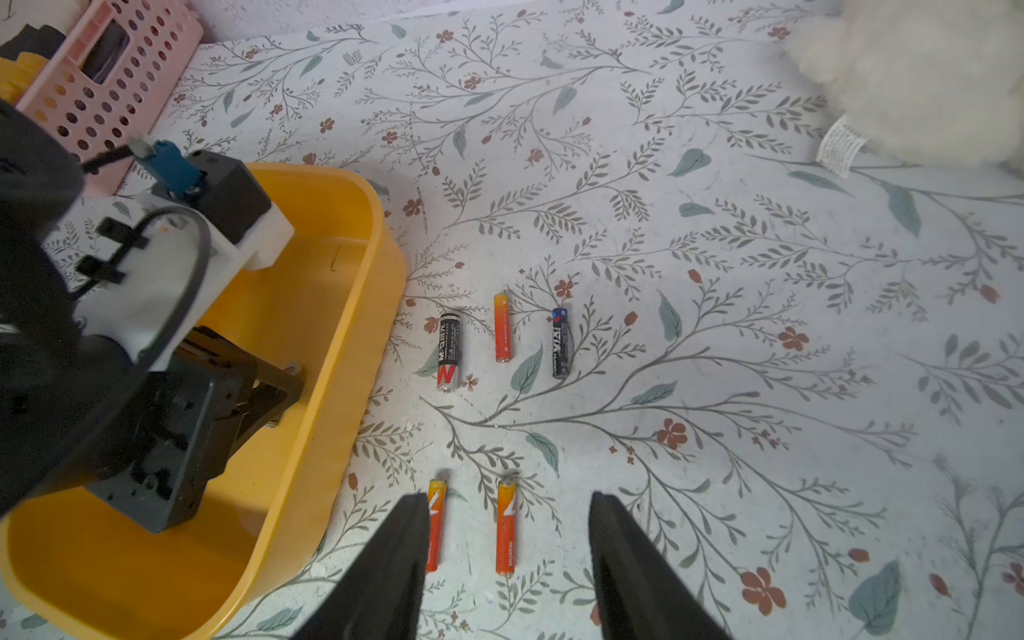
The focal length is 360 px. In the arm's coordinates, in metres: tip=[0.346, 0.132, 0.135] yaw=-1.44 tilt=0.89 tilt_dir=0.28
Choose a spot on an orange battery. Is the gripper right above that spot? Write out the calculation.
Orange battery: pixel (506, 527)
Where the gripper would land: (548, 499)
Offset right in the image ≈ -0.023 m
Offset up in the image ≈ -0.013 m
Image right, in the arm's axes = (cos(yaw), sin(yaw)) = (cos(-1.44), sin(-1.44)) = (0.130, -0.991)
Image up, in the arm's axes = (-sin(yaw), cos(yaw)) = (0.991, 0.130)
Move = offset right · image right + offset up · image up = -0.023 · (0.130, -0.991) + (-0.013) · (0.991, 0.130) = (-0.016, 0.021) m
New position = tip + move = (0.346, 0.132) + (-0.016, 0.021) = (0.330, 0.153) m
Length of the move = √((-0.016)² + 0.021²) = 0.026 m
Lined up (within 0.02 m)? 0.026 ≥ 0.02, so no
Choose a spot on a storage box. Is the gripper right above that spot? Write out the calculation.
Storage box: pixel (343, 376)
Where the gripper would land: (548, 499)
Offset right in the image ≈ -0.107 m
Offset up in the image ≈ 0.058 m
Image right, in the arm's axes = (cos(yaw), sin(yaw)) = (cos(-1.44), sin(-1.44)) = (0.130, -0.991)
Image up, in the arm's axes = (-sin(yaw), cos(yaw)) = (0.991, 0.130)
Move = offset right · image right + offset up · image up = -0.107 · (0.130, -0.991) + 0.058 · (0.991, 0.130) = (0.044, 0.114) m
New position = tip + move = (0.346, 0.132) + (0.044, 0.114) = (0.390, 0.246) m
Length of the move = √(0.044² + 0.114²) = 0.122 m
Lined up (within 0.02 m)? 0.122 ≥ 0.02, so no
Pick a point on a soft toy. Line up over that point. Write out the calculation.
Soft toy: pixel (914, 72)
Where the gripper would land: (548, 499)
Offset right in the image ≈ 0.212 m
Offset up in the image ≈ 0.198 m
Image right, in the arm's axes = (cos(yaw), sin(yaw)) = (cos(-1.44), sin(-1.44)) = (0.130, -0.991)
Image up, in the arm's axes = (-sin(yaw), cos(yaw)) = (0.991, 0.130)
Move = offset right · image right + offset up · image up = 0.212 · (0.130, -0.991) + 0.198 · (0.991, 0.130) = (0.224, -0.184) m
New position = tip + move = (0.346, 0.132) + (0.224, -0.184) = (0.570, -0.052) m
Length of the move = √(0.224² + (-0.184)²) = 0.290 m
Lined up before the move (within 0.02 m)? 0.290 ≥ 0.02, so no
